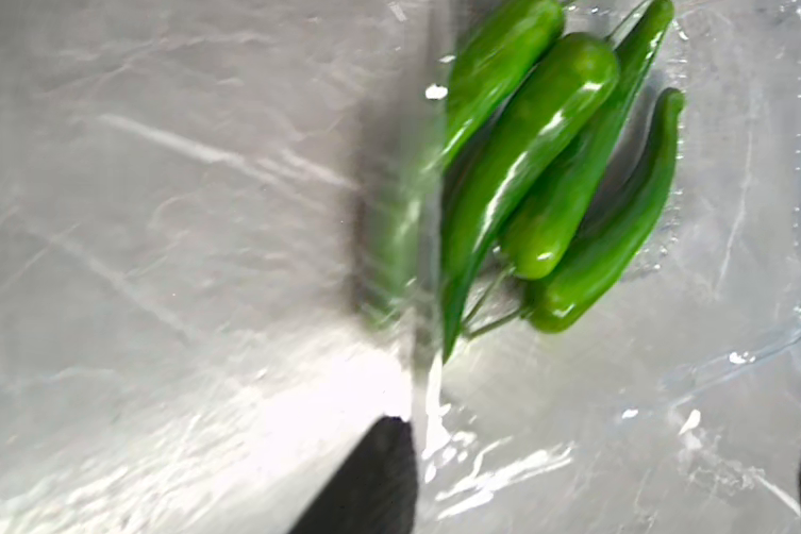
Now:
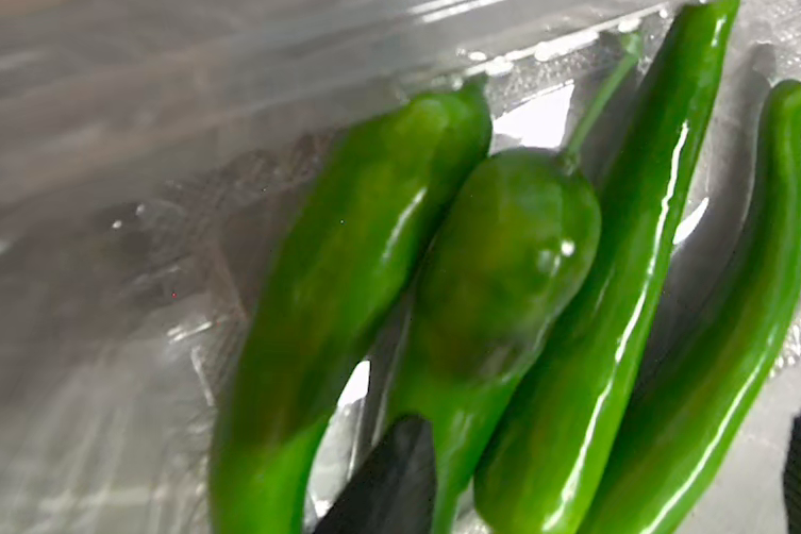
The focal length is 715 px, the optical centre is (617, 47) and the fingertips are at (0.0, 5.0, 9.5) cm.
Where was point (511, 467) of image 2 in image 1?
[526, 225]
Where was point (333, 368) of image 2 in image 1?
[480, 110]
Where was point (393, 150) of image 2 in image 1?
[534, 14]
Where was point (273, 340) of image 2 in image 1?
[462, 82]
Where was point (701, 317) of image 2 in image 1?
[612, 204]
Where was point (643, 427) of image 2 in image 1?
[583, 247]
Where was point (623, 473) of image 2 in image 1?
[576, 255]
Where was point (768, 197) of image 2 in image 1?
[657, 144]
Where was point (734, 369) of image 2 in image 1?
[625, 239]
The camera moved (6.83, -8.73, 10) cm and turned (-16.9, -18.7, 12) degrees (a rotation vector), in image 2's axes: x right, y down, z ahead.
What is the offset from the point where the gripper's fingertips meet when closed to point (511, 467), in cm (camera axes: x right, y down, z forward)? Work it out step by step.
In image 1: (526, 225)
Lens distortion: small
Corrected for the turn = (526, 225) rotated by (16.9, 18.7, -12) degrees = (778, 1)
Parallax in y = 1 − 467 = -466 px
Pixels from centre = 1 − 47 = -46 px
Depth = (focal length × move down − pixels from centre × move ahead) ÷ parallax = (715 × (-8.73) − (-46) × 10) ÷ (-466) = (-6241.95 − (-460)) ÷ (-466) = -5781.95 ÷ (-466) = 12.4 cm
Right of the camera ≈ -1.8 cm
Down from the camera ≈ 6.8 cm
Offset = (right, down, depth) − fingertips = (-1.8, 6.8, 12.4) − (0.0, 5.0, 9.5) = (-1.8, 1.8, 2.9) cm
Is that point where the fingertips would close? no
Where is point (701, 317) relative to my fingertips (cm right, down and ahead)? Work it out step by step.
In image 1: (612, 204)
Lens distortion: small
Corrected for the turn = (612, 204) rotated by (16.9, 18.7, -12) degrees = (863, -35)
Parallax in y = -35 − 317 = -352 px
Pixels from centre = -35 − 47 = -82 px
Depth = (focal length × move down − pixels from centre × move ahead) ÷ parallax = (715 × (-8.73) − (-82) × 10) ÷ (-352) = (-6241.95 − (-820)) ÷ (-352) = -5421.95 ÷ (-352) = 15.4 cm
Right of the camera ≈ 1.8 cm
Down from the camera ≈ 5.5 cm
Offset = (right, down, depth) − fingertips = (1.8, 5.5, 15.4) − (0.0, 5.0, 9.5) = (1.8, 0.5, 5.9) cm
Is that point where the fingertips would close? no
